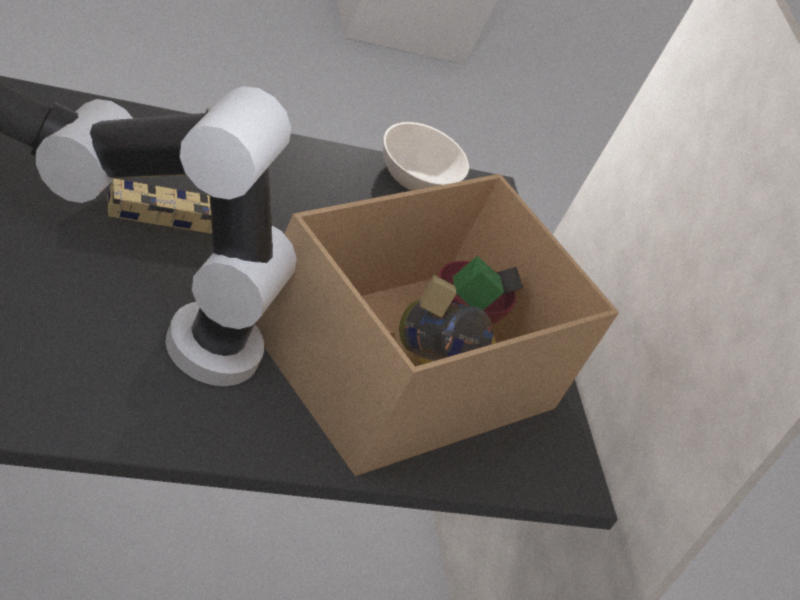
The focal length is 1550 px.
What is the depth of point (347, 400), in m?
2.12
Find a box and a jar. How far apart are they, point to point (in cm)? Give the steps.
Box: at (159, 206), depth ≈ 231.8 cm
Jar: at (444, 331), depth ≈ 217.7 cm
Difference in the image plane ≈ 46.2 cm
Depth difference = 231.8 - 217.7 = 14.1 cm
Straight-line distance = sqrt(difference in the image plane^2 + depth difference^2) = sqrt(46.2^2 + 14.1^2) = 48.3 cm
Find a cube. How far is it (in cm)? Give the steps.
Pixel: (478, 284)
Opposite edges: (463, 268), (492, 301)
Apparent span = sqrt((492 - 463)^2 + (301 - 268)^2) = 44 px
True span ≈ 6.4 cm
Depth = focal length * true span / apparent span = 1550 * 6.4 / 44 = 225.5 cm
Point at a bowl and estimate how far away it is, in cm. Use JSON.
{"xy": [423, 156], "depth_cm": 270.0}
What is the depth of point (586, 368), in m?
2.72
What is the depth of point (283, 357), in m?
2.21
